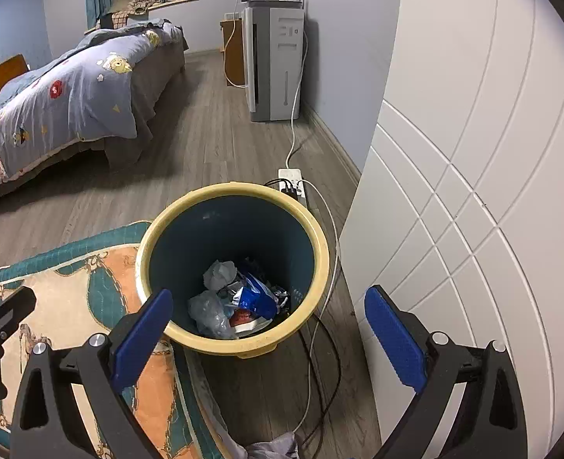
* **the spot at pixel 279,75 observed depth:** 35 in
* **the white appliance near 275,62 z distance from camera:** 33 in
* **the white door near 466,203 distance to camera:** 8 in
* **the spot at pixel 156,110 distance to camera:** 47 in
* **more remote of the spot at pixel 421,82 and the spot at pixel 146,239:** the spot at pixel 146,239
